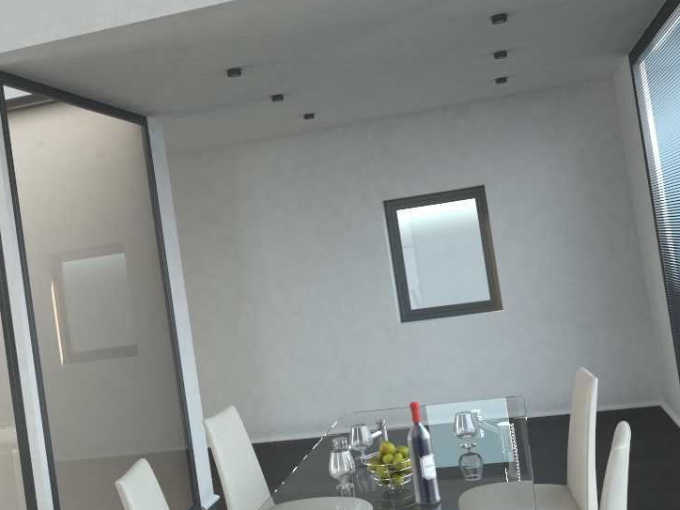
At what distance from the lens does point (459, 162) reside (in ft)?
23.5

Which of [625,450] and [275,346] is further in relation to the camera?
[275,346]

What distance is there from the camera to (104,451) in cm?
447

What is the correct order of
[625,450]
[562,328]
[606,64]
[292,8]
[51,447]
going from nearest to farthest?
[625,450], [292,8], [51,447], [606,64], [562,328]

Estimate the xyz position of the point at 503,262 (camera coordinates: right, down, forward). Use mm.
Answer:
(1385, 62, 7116)

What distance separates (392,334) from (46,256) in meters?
3.77

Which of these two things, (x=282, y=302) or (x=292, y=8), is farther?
(x=282, y=302)

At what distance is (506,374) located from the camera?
281 inches

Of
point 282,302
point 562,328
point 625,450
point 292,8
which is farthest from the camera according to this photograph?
point 282,302

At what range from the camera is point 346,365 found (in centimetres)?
740

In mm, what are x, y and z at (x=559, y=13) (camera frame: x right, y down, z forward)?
(1187, -1309, 4539)

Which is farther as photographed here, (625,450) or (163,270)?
(163,270)

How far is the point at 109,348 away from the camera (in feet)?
15.3

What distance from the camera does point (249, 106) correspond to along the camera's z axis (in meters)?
5.81

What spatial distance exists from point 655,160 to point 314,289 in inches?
121

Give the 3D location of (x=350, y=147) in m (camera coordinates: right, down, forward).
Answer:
(0.09, -0.95, 7.34)

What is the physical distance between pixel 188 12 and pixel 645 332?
4.90 metres

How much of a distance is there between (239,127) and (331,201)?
3.95 feet

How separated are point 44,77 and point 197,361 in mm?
3947

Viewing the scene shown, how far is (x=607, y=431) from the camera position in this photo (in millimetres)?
6284

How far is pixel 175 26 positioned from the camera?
3.71m

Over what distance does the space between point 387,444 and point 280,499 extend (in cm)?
44

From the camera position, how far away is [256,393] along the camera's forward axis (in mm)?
7571
